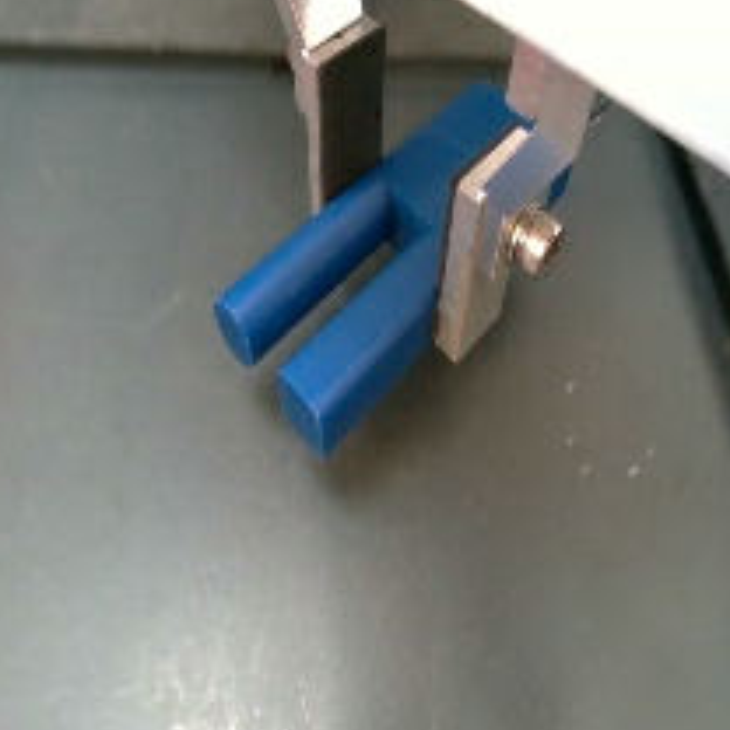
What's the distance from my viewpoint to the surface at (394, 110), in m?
0.215 m.
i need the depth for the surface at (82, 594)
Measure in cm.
13.1 cm.
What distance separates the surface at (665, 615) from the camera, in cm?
13.3 cm.
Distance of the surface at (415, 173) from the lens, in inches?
6.3 in.
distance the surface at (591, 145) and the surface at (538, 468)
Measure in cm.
11.0 cm.
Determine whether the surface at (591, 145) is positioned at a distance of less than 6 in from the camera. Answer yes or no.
No.
